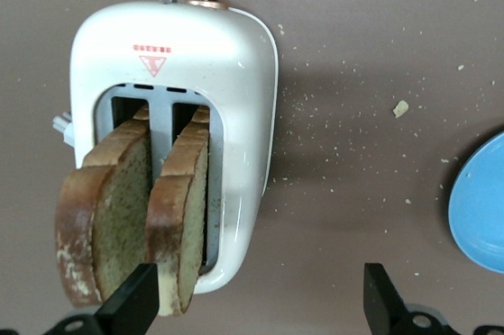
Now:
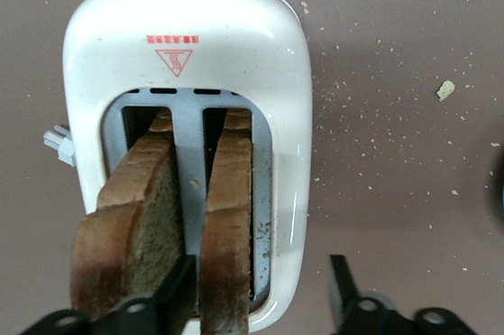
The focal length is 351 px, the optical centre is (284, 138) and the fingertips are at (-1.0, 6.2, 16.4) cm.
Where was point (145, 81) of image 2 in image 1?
[130, 78]
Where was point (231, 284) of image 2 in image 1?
[169, 225]
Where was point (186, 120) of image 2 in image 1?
[159, 110]
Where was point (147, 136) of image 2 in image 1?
[130, 121]
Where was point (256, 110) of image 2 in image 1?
[212, 107]
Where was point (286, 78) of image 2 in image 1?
[235, 84]
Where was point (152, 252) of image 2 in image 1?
[121, 207]
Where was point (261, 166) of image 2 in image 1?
[216, 152]
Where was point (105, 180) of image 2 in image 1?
[91, 150]
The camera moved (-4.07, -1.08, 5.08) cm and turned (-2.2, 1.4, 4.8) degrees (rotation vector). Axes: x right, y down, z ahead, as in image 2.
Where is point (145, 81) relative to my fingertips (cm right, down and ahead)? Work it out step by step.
Same point in image 1: (130, 78)
Lens distortion: small
Corrected for the turn = (130, 78) rotated by (2.2, -1.4, -4.8) degrees = (113, 77)
Shift in x = 113 - 145 = -32 px
Pixels from centre = 113 - 284 = -171 px
Depth = (focal length × move right - pixels from centre × move ahead) / shift = (351 × (-4.07) - (-171) × 5.08) / (-32) = (-1428.57 - (-868.68)) / (-32) = -559.89 / (-32) = 17.5 cm
Right of the camera = (x - centre x) × depth / focal length = (145 - 284) × 17.5 / 351 = -6.9 cm
Down from the camera = (y - centre y) × depth / focal length = (81 - 138) × 17.5 / 351 = -2.8 cm
Offset = (right, down, depth) - fingertips = (-6.9, -2.8, 17.5) - (-1.0, 6.2, 16.4) = (-5.9, -9.0, 1.1) cm
If I closed now, would that point be between the fingertips? no
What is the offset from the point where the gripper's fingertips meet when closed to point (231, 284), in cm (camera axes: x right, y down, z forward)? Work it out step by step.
Same point in image 1: (169, 225)
Lens distortion: small
Corrected for the turn = (169, 225) rotated by (2.2, -1.4, -4.8) degrees = (168, 221)
Shift in x = 168 - 231 = -63 px
Pixels from centre = 168 - 284 = -116 px
Depth = (focal length × move right - pixels from centre × move ahead) / shift = (351 × (-4.07) - (-116) × 5.08) / (-63) = (-1428.57 - (-589.28)) / (-63) = -839.29 / (-63) = 13.3 cm
Right of the camera = (x - centre x) × depth / focal length = (231 - 284) × 13.3 / 351 = -2.0 cm
Down from the camera = (y - centre y) × depth / focal length = (284 - 138) × 13.3 / 351 = 5.5 cm
Offset = (right, down, depth) - fingertips = (-2.0, 5.5, 13.3) - (-1.0, 6.2, 16.4) = (-1.0, -0.7, -3.1) cm
If I closed now, would that point be between the fingertips? maybe
